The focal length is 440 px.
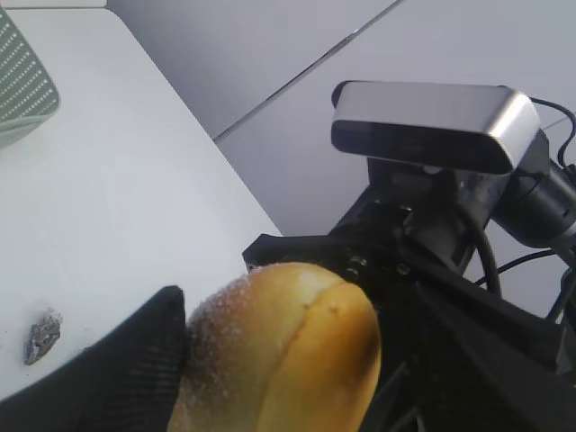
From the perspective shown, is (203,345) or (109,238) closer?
(203,345)

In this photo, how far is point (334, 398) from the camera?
0.108 metres

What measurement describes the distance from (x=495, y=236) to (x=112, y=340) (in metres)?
0.870

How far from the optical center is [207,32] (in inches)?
34.48

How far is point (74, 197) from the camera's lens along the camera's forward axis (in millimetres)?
521

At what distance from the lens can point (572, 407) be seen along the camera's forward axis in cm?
6.6

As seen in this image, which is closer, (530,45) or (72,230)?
(72,230)

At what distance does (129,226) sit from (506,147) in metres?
0.491

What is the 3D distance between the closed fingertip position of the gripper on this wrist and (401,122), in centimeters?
10.6

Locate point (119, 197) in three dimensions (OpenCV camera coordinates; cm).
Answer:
(-22.0, -0.5, 57.7)

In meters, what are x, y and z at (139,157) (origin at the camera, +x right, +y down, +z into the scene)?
(-0.217, -0.064, 0.646)

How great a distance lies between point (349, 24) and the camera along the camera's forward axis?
809 millimetres

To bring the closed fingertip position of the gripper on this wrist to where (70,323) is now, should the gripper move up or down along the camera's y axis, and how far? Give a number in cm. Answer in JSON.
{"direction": "down", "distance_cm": 9.1}

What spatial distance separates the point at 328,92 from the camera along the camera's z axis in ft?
2.852

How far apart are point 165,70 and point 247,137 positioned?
0.219 metres

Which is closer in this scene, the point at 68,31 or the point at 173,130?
the point at 68,31

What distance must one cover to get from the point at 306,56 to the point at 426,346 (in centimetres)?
80.8

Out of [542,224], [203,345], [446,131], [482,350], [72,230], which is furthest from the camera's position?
[72,230]

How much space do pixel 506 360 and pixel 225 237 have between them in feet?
2.139

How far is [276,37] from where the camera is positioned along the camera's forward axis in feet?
2.781

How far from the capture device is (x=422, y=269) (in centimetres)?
18.7

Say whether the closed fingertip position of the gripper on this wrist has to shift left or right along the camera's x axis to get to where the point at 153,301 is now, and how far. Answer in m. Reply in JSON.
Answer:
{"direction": "left", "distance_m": 0.035}

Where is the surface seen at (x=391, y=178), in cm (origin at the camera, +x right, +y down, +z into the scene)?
(5.4, -1.2, 23.4)

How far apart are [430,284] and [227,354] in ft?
0.350

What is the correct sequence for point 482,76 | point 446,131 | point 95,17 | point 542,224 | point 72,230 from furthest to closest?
point 482,76 → point 95,17 → point 72,230 → point 542,224 → point 446,131

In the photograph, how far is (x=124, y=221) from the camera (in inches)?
22.22

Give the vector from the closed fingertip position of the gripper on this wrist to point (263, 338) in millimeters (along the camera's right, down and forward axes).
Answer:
(-8, 1, -16)
